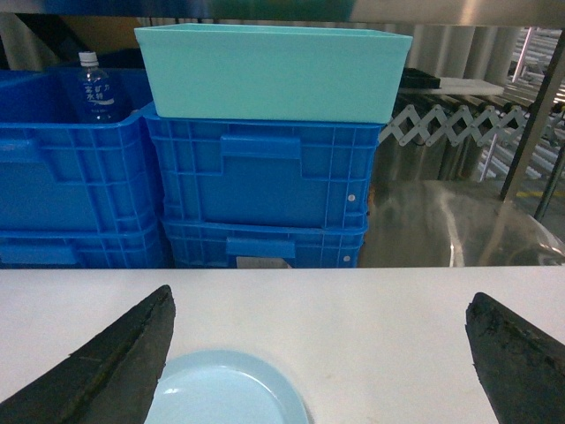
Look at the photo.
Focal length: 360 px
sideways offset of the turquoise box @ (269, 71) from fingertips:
3.6 cm left.
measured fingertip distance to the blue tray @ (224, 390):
29.7 cm.
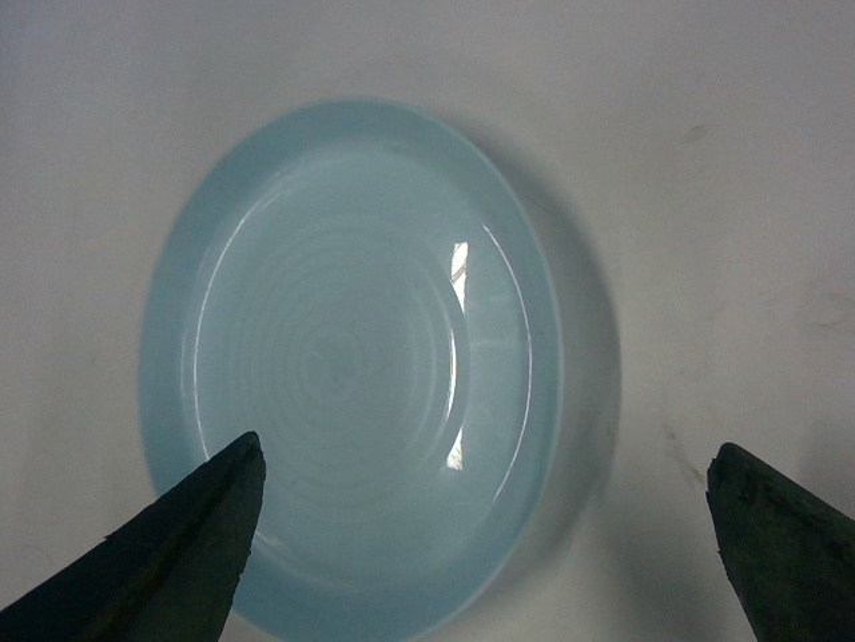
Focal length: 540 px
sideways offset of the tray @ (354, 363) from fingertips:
3.9 cm left.
